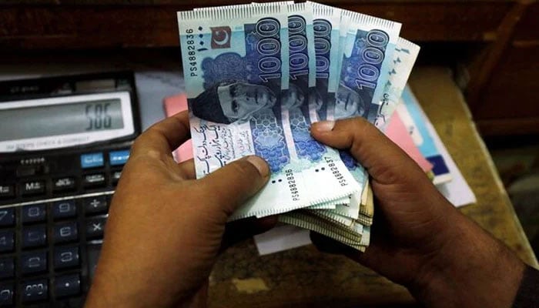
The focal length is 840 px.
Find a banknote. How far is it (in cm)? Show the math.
Location: (248, 102)
Edge pixels: (211, 10), (289, 209)
Size in the image = √((289 − 211)² + (209 − 10)²) = 214 px
Actual size ≈ 14.5 cm
Distance = focal length × actual size / size in the image = 840 × 14.5 / 214 = 56.9 cm
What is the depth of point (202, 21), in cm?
54.8
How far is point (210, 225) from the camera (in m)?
0.512
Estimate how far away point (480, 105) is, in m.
0.787
